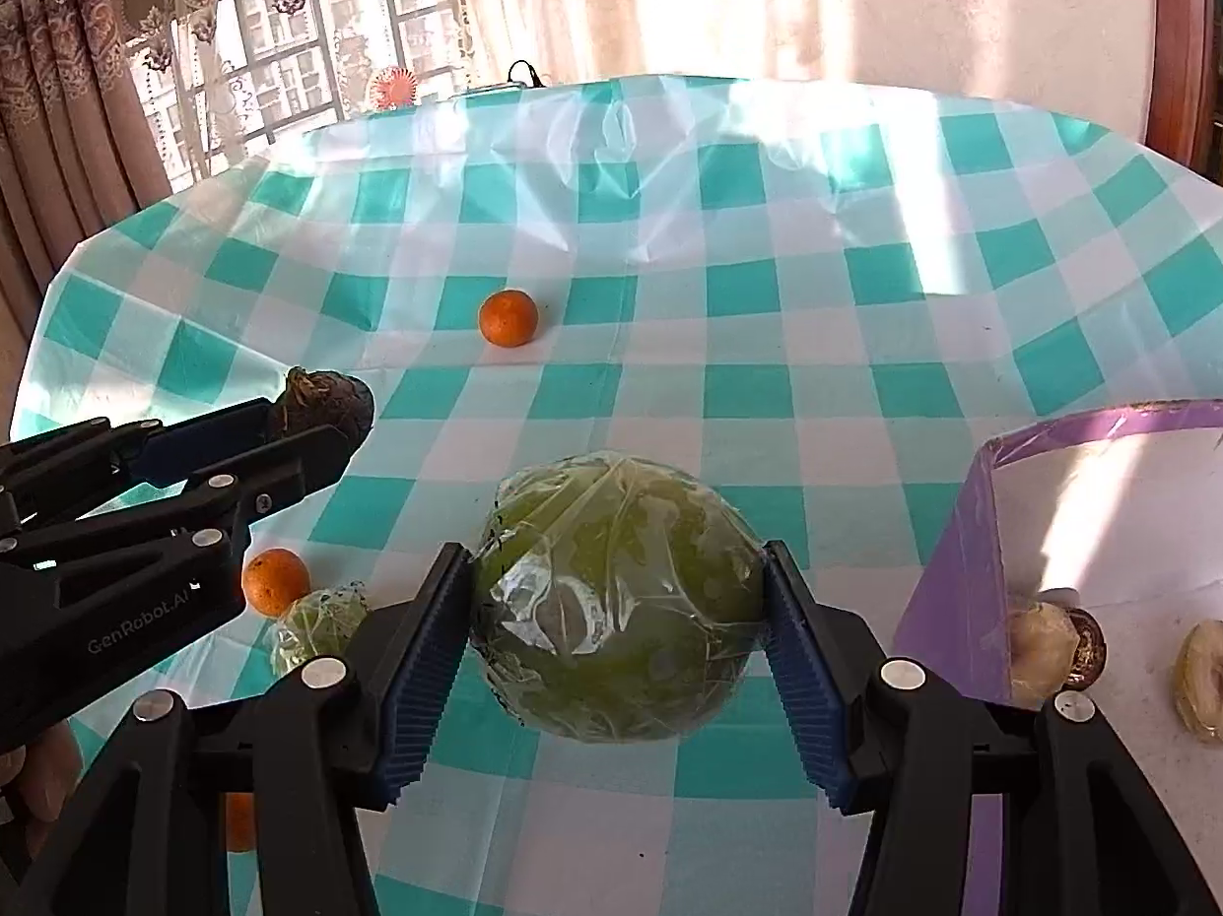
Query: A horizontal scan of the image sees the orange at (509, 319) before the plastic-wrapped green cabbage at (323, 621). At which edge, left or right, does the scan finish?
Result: Left
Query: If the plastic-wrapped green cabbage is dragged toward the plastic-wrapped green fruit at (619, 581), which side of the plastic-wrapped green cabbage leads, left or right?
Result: Right
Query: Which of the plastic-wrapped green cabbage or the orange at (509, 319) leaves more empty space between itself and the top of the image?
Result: The plastic-wrapped green cabbage
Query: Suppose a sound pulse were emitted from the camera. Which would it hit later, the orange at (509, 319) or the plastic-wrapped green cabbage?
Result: The orange
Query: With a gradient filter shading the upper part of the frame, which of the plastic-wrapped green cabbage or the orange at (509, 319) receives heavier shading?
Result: The orange
